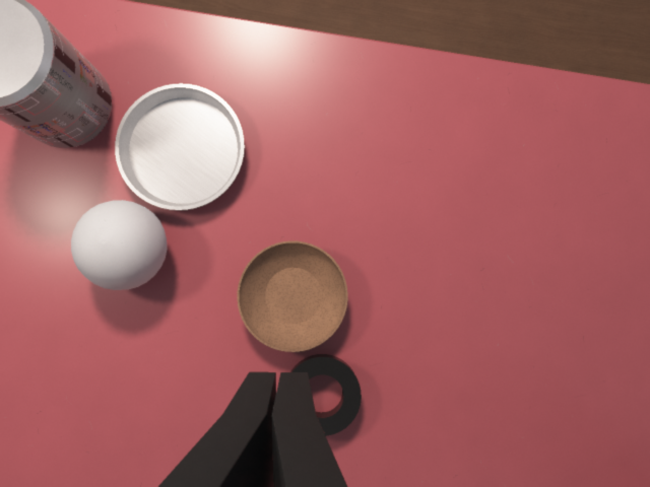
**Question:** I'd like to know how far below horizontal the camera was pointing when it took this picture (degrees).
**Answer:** 85°

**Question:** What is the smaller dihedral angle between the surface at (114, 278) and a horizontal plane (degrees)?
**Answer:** 51°

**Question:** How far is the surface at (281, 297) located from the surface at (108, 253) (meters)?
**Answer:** 0.134 m

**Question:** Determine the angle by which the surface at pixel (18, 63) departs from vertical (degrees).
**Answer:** 90°

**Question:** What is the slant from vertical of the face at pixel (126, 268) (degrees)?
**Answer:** 47°

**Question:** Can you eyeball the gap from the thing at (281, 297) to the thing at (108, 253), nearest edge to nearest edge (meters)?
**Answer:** 0.058 m

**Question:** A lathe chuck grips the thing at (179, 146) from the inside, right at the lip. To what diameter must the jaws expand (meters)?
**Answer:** 0.095 m

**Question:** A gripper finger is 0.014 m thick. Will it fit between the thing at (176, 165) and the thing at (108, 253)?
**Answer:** no

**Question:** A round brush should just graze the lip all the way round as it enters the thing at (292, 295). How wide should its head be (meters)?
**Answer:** 0.081 m

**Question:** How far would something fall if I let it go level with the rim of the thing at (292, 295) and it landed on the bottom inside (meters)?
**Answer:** 0.019 m

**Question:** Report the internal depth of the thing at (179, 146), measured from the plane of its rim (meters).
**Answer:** 0.013 m

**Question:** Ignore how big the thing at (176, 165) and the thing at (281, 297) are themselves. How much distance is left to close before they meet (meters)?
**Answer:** 0.055 m

